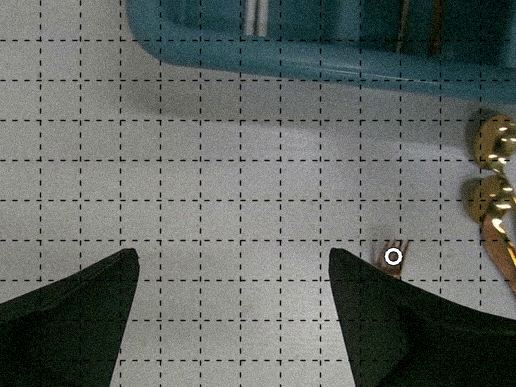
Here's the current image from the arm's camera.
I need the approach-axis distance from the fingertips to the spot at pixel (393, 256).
About 8.4 centimetres.
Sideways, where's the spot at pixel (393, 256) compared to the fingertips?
Right by 13.7 centimetres.
